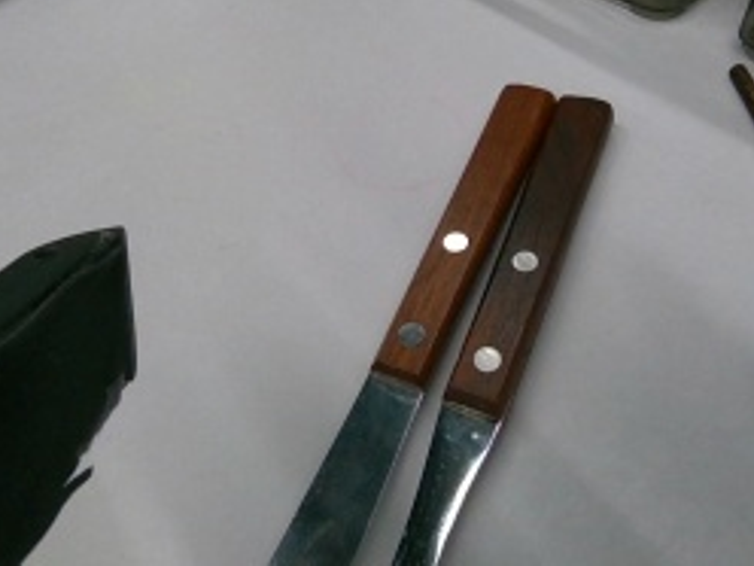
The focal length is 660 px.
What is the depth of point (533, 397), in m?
0.143
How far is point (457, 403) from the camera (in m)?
0.137
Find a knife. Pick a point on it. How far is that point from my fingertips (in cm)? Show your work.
Where the fingertips would meet: at (432, 239), depth: about 11.2 cm
Knife: at (332, 515), depth: about 12.6 cm
Forward = object depth - fingertip depth = 12.6 - 11.2 = 1.4 cm
Right of the fingertips: about -1.8 cm
Down from the fingertips: about 5.4 cm
Total distance = sqrt(forward^2 + right^2 + down^2) = sqrt(1.4^2 + (-1.8)^2 + 5.4^2) = 5.9 cm
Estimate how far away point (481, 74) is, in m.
0.214
